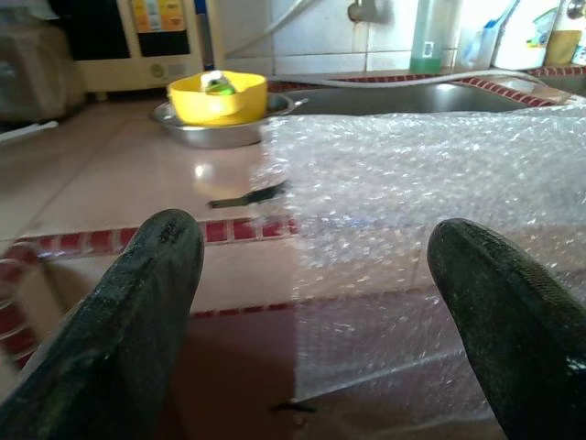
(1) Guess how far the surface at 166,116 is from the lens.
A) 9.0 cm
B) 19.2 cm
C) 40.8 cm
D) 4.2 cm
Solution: C)
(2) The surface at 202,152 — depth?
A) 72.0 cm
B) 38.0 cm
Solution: B)
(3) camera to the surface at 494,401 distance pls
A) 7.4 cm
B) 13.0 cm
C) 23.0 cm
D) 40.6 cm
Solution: A)
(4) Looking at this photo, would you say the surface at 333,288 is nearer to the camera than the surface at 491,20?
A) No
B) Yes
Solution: B)
